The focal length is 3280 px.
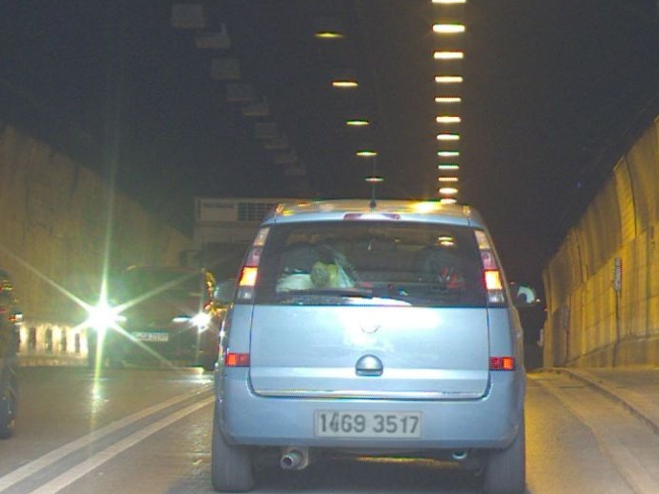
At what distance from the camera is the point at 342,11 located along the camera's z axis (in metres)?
51.1

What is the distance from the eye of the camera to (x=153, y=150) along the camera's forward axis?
6443cm

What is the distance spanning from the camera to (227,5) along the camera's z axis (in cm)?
4748

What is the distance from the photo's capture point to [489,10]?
47.0 metres

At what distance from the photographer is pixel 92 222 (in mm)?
59159

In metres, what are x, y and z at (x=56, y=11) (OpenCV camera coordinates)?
(-3.61, -3.11, 43.69)

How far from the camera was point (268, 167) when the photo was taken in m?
76.7

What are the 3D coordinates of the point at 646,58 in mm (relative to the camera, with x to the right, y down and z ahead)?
(4472, -2638, 46313)

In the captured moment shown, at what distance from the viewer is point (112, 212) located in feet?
202

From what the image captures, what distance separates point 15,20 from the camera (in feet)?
141

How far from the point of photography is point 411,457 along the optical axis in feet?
54.2

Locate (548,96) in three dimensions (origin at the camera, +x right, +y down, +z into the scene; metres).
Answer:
(3.90, -2.67, 58.39)
